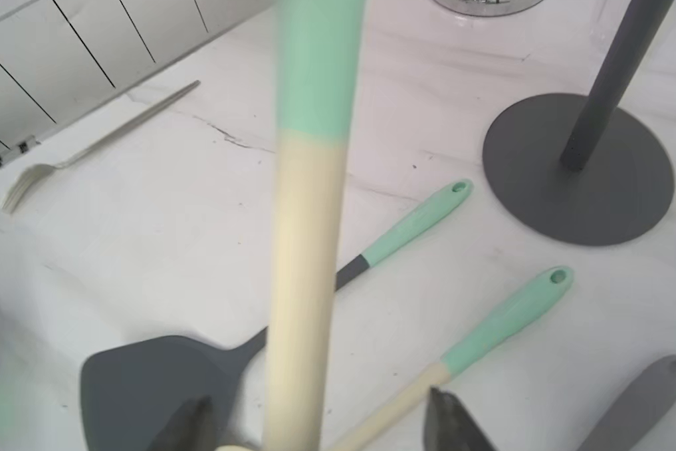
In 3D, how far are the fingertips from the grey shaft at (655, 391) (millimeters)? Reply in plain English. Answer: 285 millimetres away.
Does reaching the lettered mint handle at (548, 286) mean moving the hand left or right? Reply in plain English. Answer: Right, no doubt.
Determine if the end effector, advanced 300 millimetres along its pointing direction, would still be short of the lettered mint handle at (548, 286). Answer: no
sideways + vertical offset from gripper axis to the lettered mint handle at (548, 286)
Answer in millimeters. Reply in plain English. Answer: The gripper should go 161 millimetres to the right and 122 millimetres down.
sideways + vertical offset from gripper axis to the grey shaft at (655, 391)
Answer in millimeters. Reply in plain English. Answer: The alignment correction needed for the grey shaft at (655, 391) in the tool frame is 207 millimetres to the right and 150 millimetres down.
